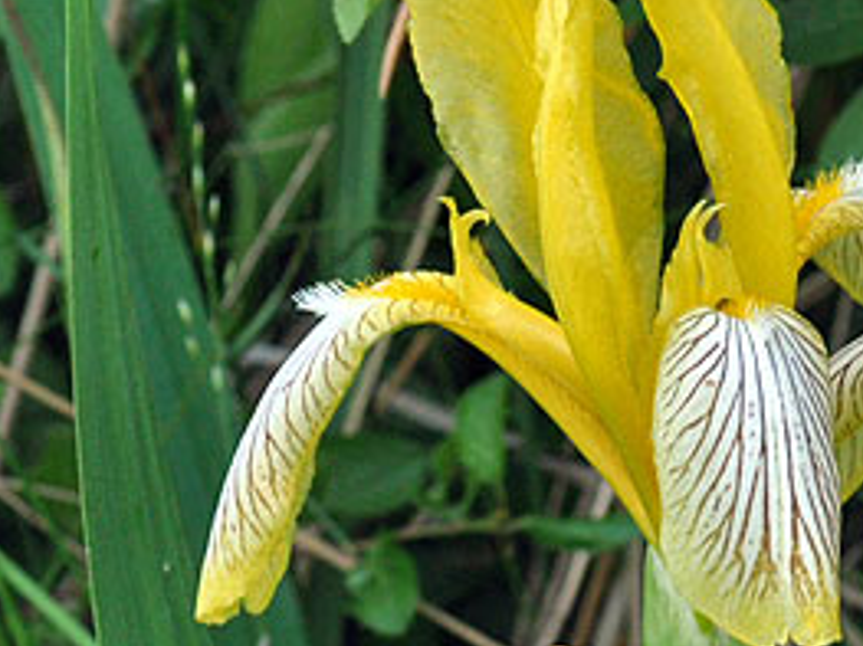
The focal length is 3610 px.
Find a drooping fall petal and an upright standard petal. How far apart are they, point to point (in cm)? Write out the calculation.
Drooping fall petal: pixel (300, 434), depth ≈ 31.7 cm
Upright standard petal: pixel (598, 195), depth ≈ 31.1 cm
Difference in the image plane ≈ 3.3 cm
Depth difference = 31.7 - 31.1 = 0.6 cm
Total distance = √(difference in the image plane² + depth difference²) = √(3.3² + 0.6²) = 3.4 cm
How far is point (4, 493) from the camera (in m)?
0.463
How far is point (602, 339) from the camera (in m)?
0.314
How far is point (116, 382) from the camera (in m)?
0.319
